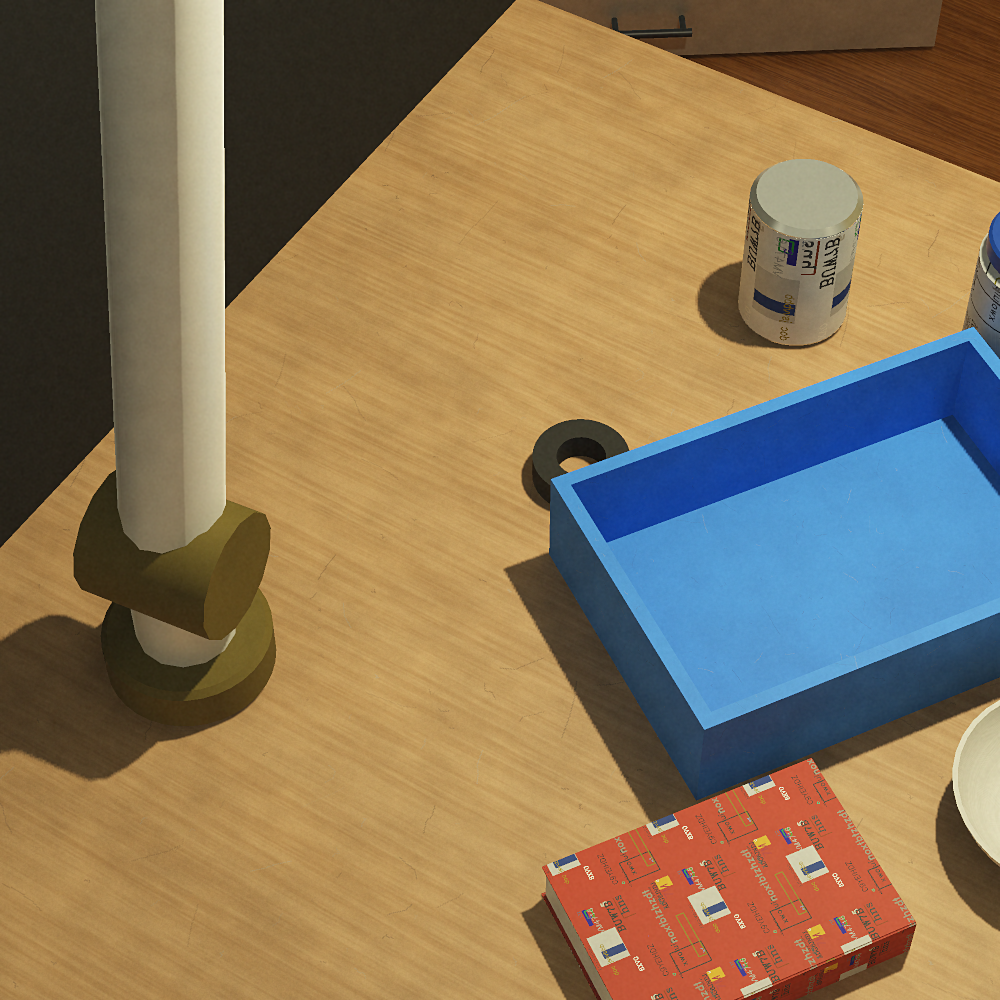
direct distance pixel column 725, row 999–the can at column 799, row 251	0.5 metres
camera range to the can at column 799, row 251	1.5 metres
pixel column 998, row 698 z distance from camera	1.4 metres
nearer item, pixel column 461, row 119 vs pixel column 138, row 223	pixel column 138, row 223
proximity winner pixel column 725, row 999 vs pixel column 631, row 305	pixel column 725, row 999
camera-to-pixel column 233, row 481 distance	1.6 metres
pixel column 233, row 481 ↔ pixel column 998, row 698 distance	0.5 metres
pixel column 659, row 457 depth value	1.5 metres
